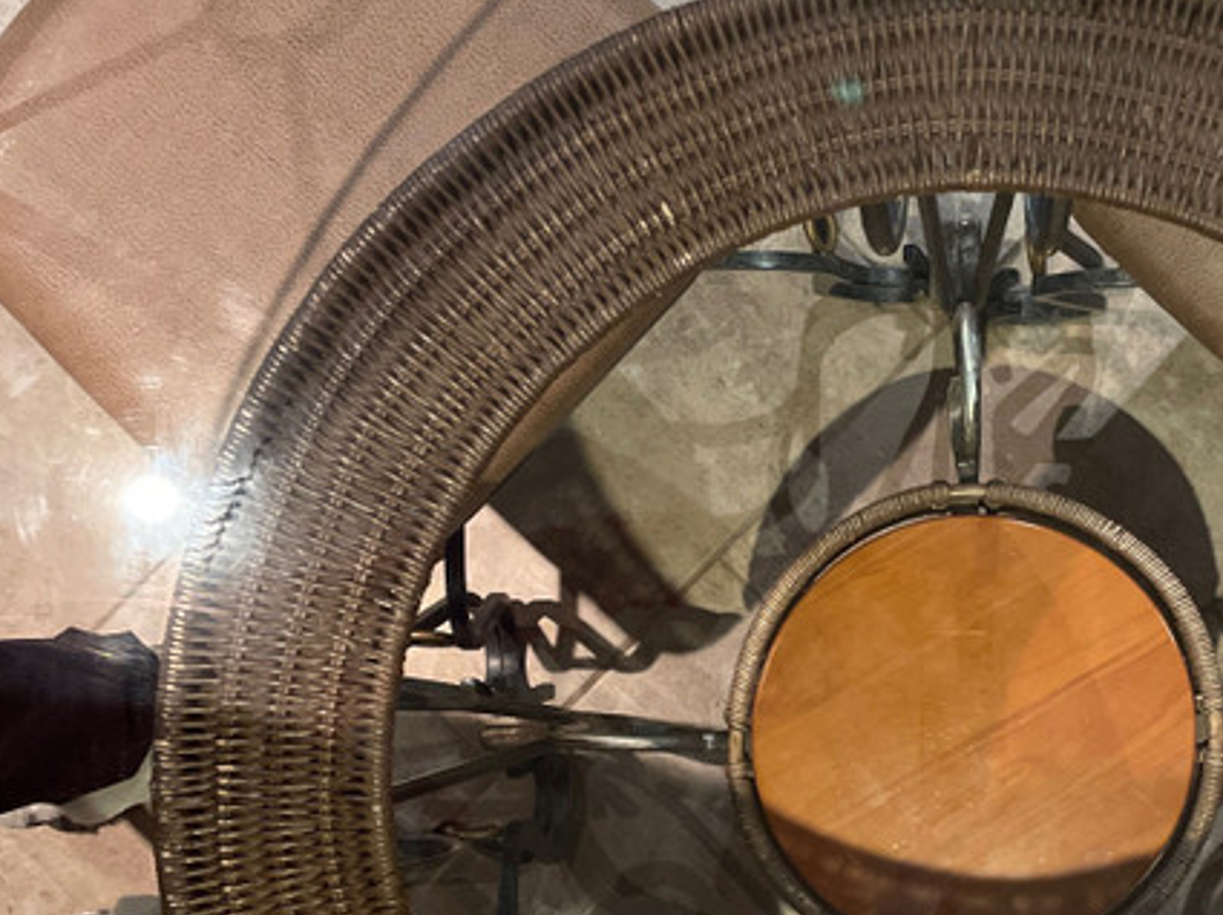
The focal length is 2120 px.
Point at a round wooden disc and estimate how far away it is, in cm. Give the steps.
Location: (976, 732)
Endpoints: (769, 824), (1178, 645)
Size in pixels = √((1178 − 769)² + (824 − 645)²) = 446 px
True size ≈ 25.0 cm
Distance from the camera = focal length × true size ÷ size in pixels = 2120 × 25.0 ÷ 446 = 118.8 cm
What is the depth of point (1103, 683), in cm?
118.7
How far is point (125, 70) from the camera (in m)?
1.20
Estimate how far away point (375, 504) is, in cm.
102.8
